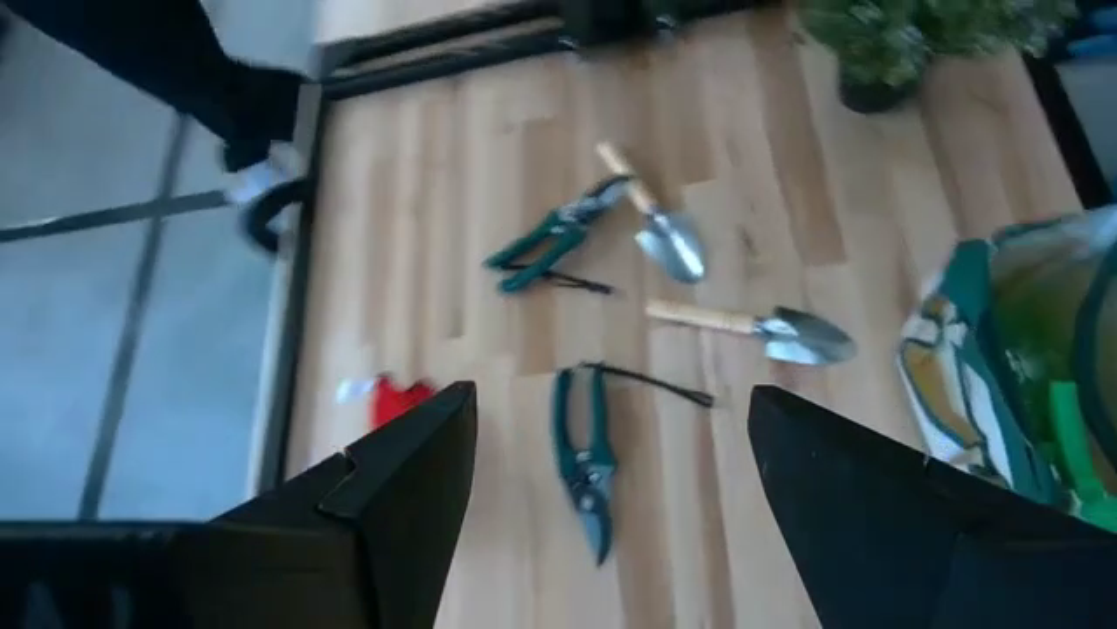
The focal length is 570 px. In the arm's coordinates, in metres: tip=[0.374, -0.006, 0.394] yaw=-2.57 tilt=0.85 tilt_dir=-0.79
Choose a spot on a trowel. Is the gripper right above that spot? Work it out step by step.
Trowel: at (805, 339)
Where the gripper would land: (691, 560)
Gap right in the picture ≈ 0.112 m
Gap up in the picture ≈ 0.166 m
Picture right, in the arm's axes = (cos(yaw), sin(yaw)) = (cos(-2.57), sin(-2.57)) = (-0.841, -0.541)
Picture up, in the arm's axes = (-sin(yaw), cos(yaw)) = (0.541, -0.841)
Move = gap right × picture right + gap up × picture up = 0.112 × (-0.841, -0.541) + 0.166 × (0.541, -0.841) = (-0.004, -0.200) m
Goal = tip + move = (0.374, -0.006) + (-0.004, -0.200) = (0.370, -0.206) m
Length of the move = √((-0.004)² + (-0.200)²) = 0.200 m
Lined up (within 0.02 m)? 0.200 ≥ 0.02, so no
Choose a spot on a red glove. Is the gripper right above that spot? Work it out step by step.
Red glove: at (386, 392)
Where the gripper would land: (691, 560)
Gap right in the picture ≈ -0.251 m
Gap up in the picture ≈ 0.142 m
Picture right, in the arm's axes = (cos(yaw), sin(yaw)) = (cos(-2.57), sin(-2.57)) = (-0.841, -0.541)
Picture up, in the arm's axes = (-sin(yaw), cos(yaw)) = (0.541, -0.841)
Move = gap right × picture right + gap up × picture up = -0.251 × (-0.841, -0.541) + 0.142 × (0.541, -0.841) = (0.288, 0.016) m
Goal = tip + move = (0.374, -0.006) + (0.288, 0.016) = (0.662, 0.010) m
Length of the move = √(0.288² + 0.016²) = 0.288 m
Lined up (within 0.02 m)? 0.288 ≥ 0.02, so no
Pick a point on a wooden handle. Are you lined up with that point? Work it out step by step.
Wooden handle: at (669, 311)
Where the gripper would land: (691, 560)
Gap right in the picture ≈ 0.003 m
Gap up in the picture ≈ 0.202 m
Picture right, in the arm's axes = (cos(yaw), sin(yaw)) = (cos(-2.57), sin(-2.57)) = (-0.841, -0.541)
Picture up, in the arm's axes = (-sin(yaw), cos(yaw)) = (0.541, -0.841)
Move = gap right × picture right + gap up × picture up = 0.003 × (-0.841, -0.541) + 0.202 × (0.541, -0.841) = (0.107, -0.172) m
Goal = tip + move = (0.374, -0.006) + (0.107, -0.172) = (0.481, -0.178) m
Length of the move = √(0.107² + (-0.172)²) = 0.203 m
Lined up (within 0.02 m)? 0.203 ≥ 0.02, so no
